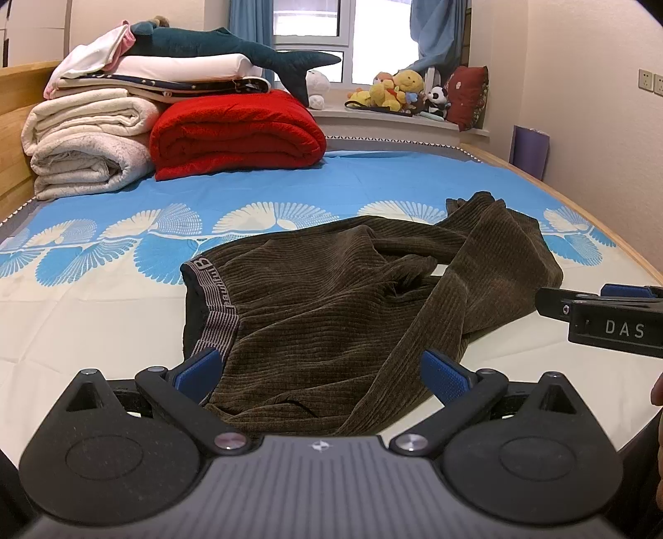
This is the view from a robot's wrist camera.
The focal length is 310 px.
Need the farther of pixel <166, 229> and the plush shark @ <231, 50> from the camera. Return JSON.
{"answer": "plush shark @ <231, 50>"}

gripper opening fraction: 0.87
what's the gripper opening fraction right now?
0.87

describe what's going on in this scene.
a pair of dark brown corduroy pants is lying crumpled on a bed with a blue and white sheet, with black gripper jaws in front of it. folded blankets and a dark plush toy are piled at the back left, and more stuffed toys sit by the window.

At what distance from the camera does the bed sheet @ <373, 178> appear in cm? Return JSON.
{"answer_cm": 89.4}

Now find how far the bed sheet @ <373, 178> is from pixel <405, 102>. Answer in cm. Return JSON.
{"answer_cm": 87.9}

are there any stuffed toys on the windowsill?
yes, a few stuffed toys are sitting on the windowsill.

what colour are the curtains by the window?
blue

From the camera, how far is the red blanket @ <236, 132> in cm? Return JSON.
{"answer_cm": 82.5}

